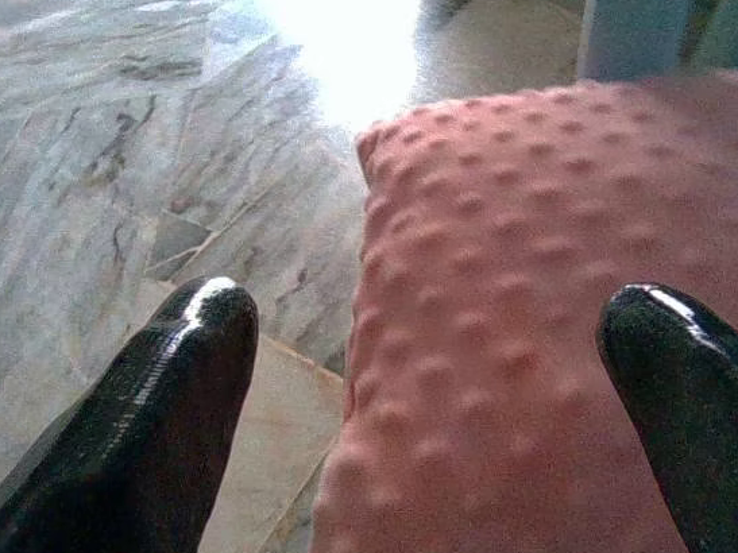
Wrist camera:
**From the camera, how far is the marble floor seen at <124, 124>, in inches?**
40.3 in

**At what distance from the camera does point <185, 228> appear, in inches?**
32.5 in

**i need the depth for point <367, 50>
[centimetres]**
108.1 cm

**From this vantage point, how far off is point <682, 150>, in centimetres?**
20.5 cm

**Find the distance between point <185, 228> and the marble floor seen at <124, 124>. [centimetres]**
33.6 cm

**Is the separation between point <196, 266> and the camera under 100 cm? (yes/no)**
yes

